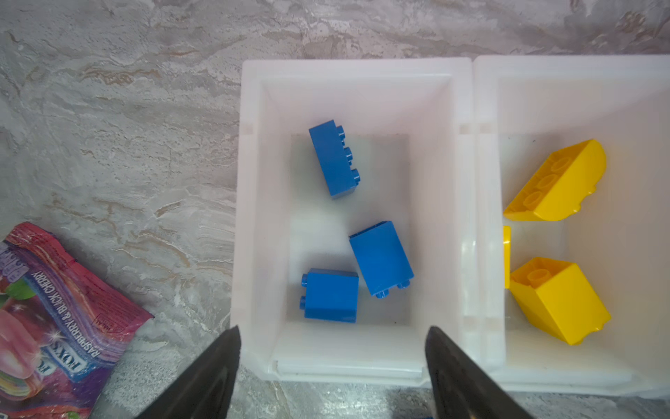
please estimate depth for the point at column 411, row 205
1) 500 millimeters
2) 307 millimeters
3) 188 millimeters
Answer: 3) 188 millimeters
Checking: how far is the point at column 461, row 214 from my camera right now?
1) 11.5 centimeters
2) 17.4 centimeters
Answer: 1) 11.5 centimeters
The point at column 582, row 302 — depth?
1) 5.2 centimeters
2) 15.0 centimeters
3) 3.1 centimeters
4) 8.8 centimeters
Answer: 2) 15.0 centimeters
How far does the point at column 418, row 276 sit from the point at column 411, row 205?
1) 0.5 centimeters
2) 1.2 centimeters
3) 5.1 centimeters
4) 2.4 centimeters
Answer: 3) 5.1 centimeters
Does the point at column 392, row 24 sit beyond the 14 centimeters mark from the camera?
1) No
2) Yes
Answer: 2) Yes
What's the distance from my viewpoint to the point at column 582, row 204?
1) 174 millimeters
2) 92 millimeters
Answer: 1) 174 millimeters
